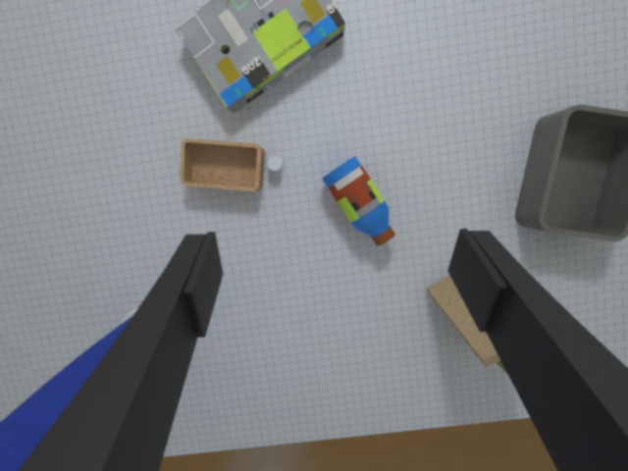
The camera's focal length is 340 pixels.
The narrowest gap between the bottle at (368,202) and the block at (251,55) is 5.5 in.
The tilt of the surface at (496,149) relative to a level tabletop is 0°.
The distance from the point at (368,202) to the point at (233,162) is 7.7 in.
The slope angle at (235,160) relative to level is 0°.
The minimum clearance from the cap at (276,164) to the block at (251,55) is 3.1 in.
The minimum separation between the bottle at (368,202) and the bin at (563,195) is 6.8 in.
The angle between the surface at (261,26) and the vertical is 90°.
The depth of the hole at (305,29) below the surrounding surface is 0.2 in.
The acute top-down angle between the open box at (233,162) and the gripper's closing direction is 5°.
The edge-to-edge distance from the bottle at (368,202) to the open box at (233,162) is 3.2 in.
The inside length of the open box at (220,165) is 3.8 in.
